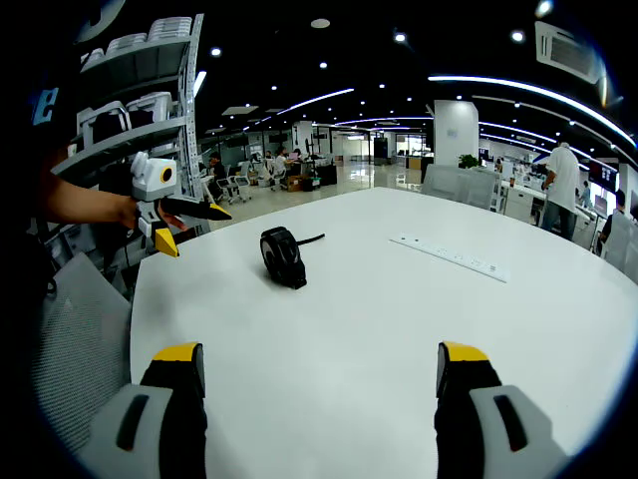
(1) Need to know the nearer one: point (280, 162) or point (318, 266). Use a full sentence.
Solution: Out of point (280, 162) and point (318, 266), closest to the camera is point (318, 266).
(2) Need to know the nearer one: point (215, 333) or point (404, 199). Use a full sentence.
Solution: Out of point (215, 333) and point (404, 199), closest to the camera is point (215, 333).
(3) Need to know the nearer one: point (451, 353) or point (276, 198). Use a full sentence.
Solution: Out of point (451, 353) and point (276, 198), closest to the camera is point (451, 353).
(4) how far away is point (233, 114) from the camera in this shot
Use a full sentence.
Solution: The distance from the camera to point (233, 114) comes out to 4713 mm.
(5) how far point (451, 353) from point (280, 162)
Use a full sentence.
Solution: The segment joining point (451, 353) and point (280, 162) has a length of 5481 mm.
